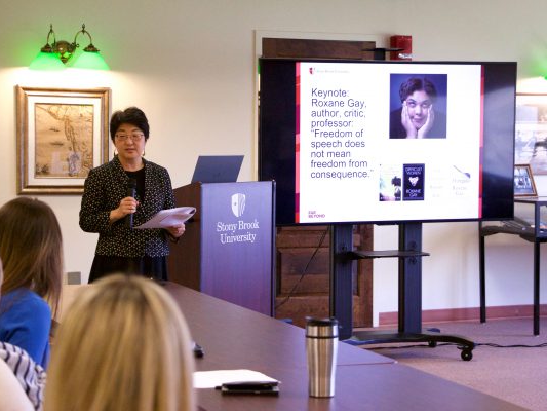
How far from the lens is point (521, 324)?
7808mm

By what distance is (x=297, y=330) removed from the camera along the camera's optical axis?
321 cm

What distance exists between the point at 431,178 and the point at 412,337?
3.57ft

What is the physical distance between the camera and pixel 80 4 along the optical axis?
6.77m

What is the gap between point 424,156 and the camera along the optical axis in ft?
20.2

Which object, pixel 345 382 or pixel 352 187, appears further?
pixel 352 187

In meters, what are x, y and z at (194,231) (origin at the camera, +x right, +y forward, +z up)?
(-0.41, 4.95, -0.14)

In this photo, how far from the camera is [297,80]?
588 cm

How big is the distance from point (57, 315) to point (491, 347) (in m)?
4.33

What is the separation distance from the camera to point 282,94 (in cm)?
585

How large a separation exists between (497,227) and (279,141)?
2.49 m

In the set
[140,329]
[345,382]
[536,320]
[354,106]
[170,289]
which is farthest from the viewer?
[536,320]

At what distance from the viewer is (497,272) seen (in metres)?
8.00

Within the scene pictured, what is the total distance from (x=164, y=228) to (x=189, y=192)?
55cm

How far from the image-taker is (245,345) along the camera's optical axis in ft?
9.62

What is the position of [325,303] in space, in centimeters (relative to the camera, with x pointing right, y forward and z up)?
(41, 752, -78)

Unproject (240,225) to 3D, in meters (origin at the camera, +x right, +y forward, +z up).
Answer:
(-0.17, 5.04, -0.11)

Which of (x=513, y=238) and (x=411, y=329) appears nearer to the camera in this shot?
(x=411, y=329)

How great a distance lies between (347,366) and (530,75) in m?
5.85

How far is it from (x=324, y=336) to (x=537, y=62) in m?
6.30

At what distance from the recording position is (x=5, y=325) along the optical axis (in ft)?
7.82

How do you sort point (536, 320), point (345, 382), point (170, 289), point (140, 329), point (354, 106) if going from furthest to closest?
1. point (536, 320)
2. point (354, 106)
3. point (170, 289)
4. point (345, 382)
5. point (140, 329)

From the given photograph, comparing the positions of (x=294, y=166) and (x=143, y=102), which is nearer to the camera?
(x=294, y=166)
